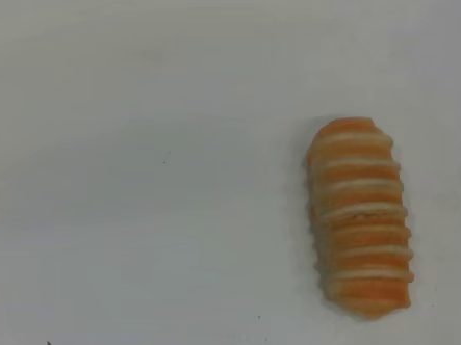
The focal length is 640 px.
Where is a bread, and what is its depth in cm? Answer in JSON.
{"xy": [358, 216], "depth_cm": 44.0}
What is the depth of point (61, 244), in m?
0.48
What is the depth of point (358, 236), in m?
0.43
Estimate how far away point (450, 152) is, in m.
0.49
